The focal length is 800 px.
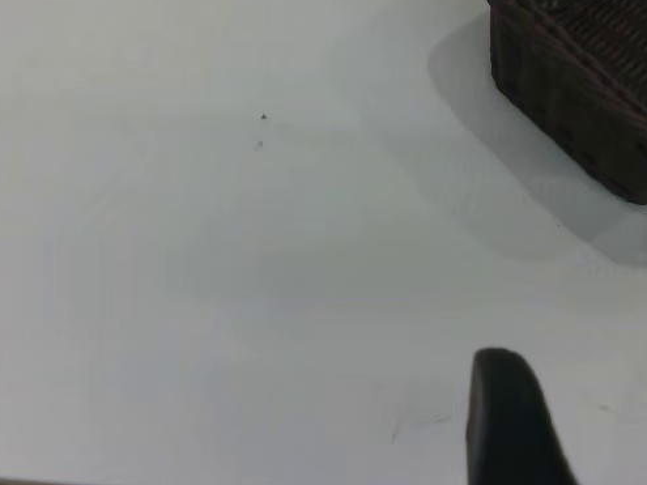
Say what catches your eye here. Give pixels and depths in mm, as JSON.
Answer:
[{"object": "basket", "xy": [618, 45], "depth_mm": 513}]

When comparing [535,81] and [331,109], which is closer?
[535,81]

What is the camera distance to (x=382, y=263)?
45.6 centimetres

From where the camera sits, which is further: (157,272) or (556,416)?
(157,272)

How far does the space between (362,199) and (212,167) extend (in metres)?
0.093

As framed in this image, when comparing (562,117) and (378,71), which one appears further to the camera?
(378,71)

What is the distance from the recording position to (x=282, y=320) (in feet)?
1.449

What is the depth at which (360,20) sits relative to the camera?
53.2 centimetres

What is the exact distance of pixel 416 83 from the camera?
509 millimetres

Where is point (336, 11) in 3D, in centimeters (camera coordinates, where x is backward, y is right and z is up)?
(-53.5, 0.9, 15.6)

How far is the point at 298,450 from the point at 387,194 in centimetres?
15.7

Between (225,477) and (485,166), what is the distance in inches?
9.17

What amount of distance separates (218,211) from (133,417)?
12.6 centimetres

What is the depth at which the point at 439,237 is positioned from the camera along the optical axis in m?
0.463

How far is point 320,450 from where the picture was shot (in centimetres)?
41.1

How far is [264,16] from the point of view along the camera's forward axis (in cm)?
53.3

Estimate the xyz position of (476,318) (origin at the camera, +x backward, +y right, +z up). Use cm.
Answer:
(-44.1, 8.4, -4.2)

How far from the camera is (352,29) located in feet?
1.734
